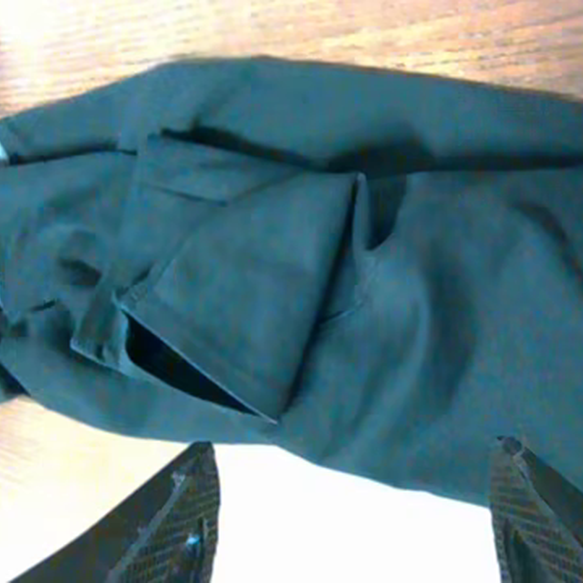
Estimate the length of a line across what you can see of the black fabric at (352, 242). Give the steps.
Real size ≈ 18.3 cm
Edge pixels: (305, 457), (390, 73)
Size in pixels = √((390 - 305)² + (457 - 73)²) = 393 px
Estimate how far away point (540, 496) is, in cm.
7.2
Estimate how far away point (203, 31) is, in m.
0.291
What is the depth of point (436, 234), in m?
0.224
